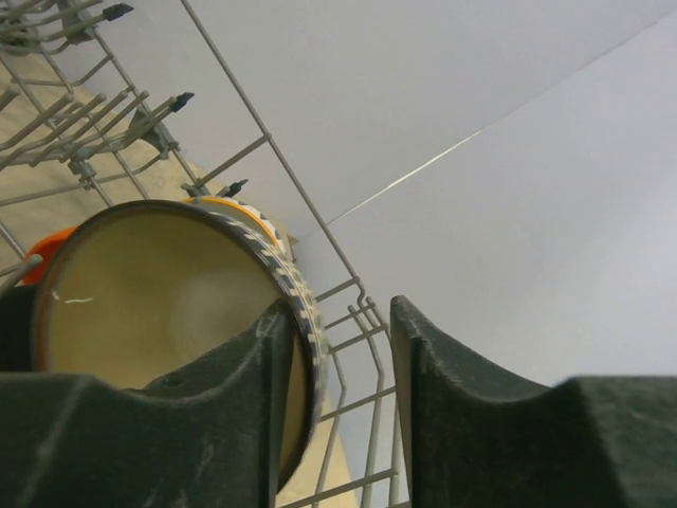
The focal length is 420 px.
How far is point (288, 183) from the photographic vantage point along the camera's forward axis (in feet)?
2.104

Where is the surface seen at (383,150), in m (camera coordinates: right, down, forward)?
(0.059, -0.168, 0.643)

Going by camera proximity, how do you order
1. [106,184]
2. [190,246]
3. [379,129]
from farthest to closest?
1. [379,129]
2. [106,184]
3. [190,246]

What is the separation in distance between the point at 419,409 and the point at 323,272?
1.964ft

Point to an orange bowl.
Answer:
(48,249)

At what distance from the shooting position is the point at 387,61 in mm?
520

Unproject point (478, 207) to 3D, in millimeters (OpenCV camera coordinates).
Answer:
(191, -74, 594)

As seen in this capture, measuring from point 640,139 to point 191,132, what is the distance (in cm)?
56.4

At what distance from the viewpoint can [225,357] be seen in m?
0.089

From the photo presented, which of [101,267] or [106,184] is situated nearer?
[101,267]

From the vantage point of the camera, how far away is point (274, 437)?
102 mm

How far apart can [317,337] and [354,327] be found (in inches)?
19.21

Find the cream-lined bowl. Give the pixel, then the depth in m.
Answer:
(148, 296), 0.160 m

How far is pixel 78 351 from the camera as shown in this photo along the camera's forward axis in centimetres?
15.5

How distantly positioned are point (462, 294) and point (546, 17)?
1.235 ft

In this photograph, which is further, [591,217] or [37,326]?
[591,217]

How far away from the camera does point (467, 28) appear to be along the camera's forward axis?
0.514m

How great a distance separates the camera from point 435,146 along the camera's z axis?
669mm

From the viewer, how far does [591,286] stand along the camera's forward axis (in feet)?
1.577
